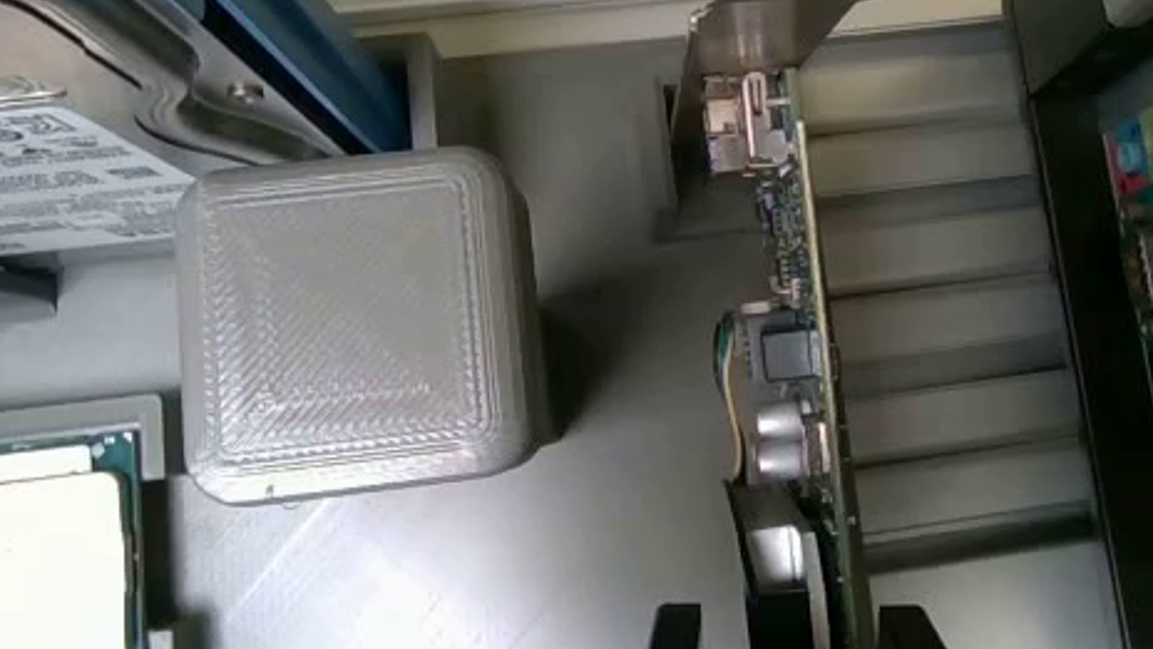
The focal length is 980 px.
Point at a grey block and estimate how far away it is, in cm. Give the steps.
Location: (361, 317)
Edge pixels: (179, 344), (535, 306)
Span in the image = sqrt((535 - 179)**2 + (344 - 306)**2) = 358 px
Real span ~ 2.9 cm
Depth = focal length * real span / span in the image = 980 * 2.9 / 358 = 7.9 cm
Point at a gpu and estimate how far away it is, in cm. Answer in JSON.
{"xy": [811, 312], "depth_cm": 14.1}
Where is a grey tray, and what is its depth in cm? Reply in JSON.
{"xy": [575, 478], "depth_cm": 21.6}
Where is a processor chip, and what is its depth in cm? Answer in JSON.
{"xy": [28, 590], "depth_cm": 19.0}
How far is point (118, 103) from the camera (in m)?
0.123
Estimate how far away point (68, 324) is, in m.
0.212
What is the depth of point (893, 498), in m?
0.222
